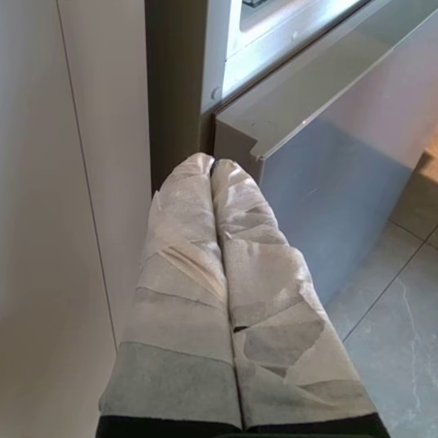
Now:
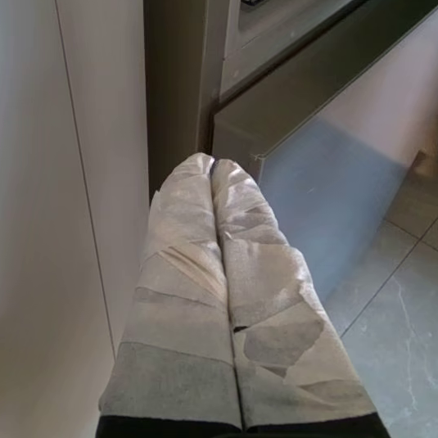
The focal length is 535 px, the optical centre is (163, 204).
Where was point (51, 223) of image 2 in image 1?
[52, 223]
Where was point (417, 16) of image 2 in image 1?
[420, 17]
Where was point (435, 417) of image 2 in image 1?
out of view
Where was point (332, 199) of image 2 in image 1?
[336, 200]
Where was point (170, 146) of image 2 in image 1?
[172, 147]
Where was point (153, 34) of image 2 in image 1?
[155, 35]
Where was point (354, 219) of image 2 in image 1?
[357, 220]
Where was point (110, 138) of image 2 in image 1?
[112, 139]
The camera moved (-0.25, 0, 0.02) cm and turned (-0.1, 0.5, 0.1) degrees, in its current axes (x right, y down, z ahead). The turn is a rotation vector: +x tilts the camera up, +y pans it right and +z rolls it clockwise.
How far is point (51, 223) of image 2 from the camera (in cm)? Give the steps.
Same point in image 1: (52, 223)
Lens distortion: small
With the camera's turn undone = (52, 223) rotated by (0.1, -0.5, -0.1) degrees = (47, 222)
Shift in x = 47 - 51 = -4 px, too small to triangulate
Depth ≈ 35.7 cm
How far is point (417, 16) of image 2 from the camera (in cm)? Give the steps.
Same point in image 1: (420, 17)
Lens distortion: small
With the camera's turn undone = (420, 17) rotated by (0.1, -0.5, -0.1) degrees = (414, 16)
Shift in x = 414 - 417 = -3 px, too small to triangulate
Depth ≈ 51.7 cm
